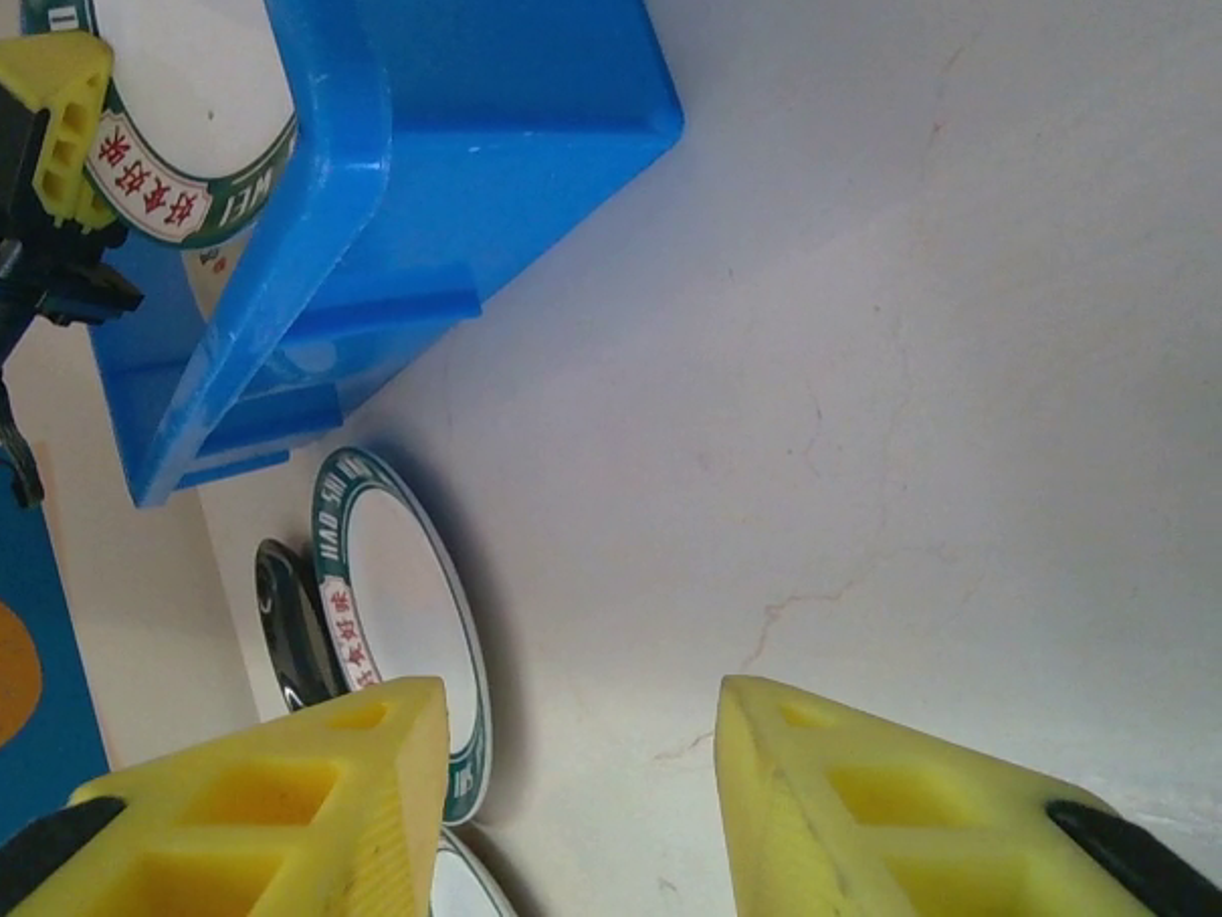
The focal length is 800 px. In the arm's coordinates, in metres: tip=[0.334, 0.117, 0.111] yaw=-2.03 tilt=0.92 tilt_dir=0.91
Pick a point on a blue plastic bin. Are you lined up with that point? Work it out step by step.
Blue plastic bin: at (483, 89)
Where the gripper would land if lowered vertically: (985, 517)
Offset right in the picture ≈ -0.075 m
Offset up in the picture ≈ 0.077 m
Picture right, in the arm's axes = (cos(yaw), sin(yaw)) = (cos(-2.03), sin(-2.03)) = (-0.443, -0.896)
Picture up, in the arm's axes = (-sin(yaw), cos(yaw)) = (0.896, -0.443)
Move = offset right × picture right + offset up × picture up = -0.075 × (-0.443, -0.896) + 0.077 × (0.896, -0.443) = (0.102, 0.033) m
New position = tip + move = (0.334, 0.117) + (0.102, 0.033) = (0.436, 0.150) m
Length of the move = √(0.102² + 0.033²) = 0.107 m
Lined up (within 0.02 m)? 0.107 ≥ 0.02, so no
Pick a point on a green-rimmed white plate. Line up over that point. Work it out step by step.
Green-rimmed white plate: at (186, 160)
Where the gripper would land if lowered vertically: (985, 517)
Offset right in the picture ≈ -0.233 m
Offset up in the picture ≈ 0.067 m
Picture right, in the arm's axes = (cos(yaw), sin(yaw)) = (cos(-2.03), sin(-2.03)) = (-0.443, -0.896)
Picture up, in the arm's axes = (-sin(yaw), cos(yaw)) = (0.896, -0.443)
Move = offset right × picture right + offset up × picture up = -0.233 × (-0.443, -0.896) + 0.067 × (0.896, -0.443) = (0.163, 0.179) m
New position = tip + move = (0.334, 0.117) + (0.163, 0.179) = (0.497, 0.296) m
Length of the move = √(0.163² + 0.179²) = 0.242 m
Lined up already (within 0.02 m)? 0.242 ≥ 0.02, so no
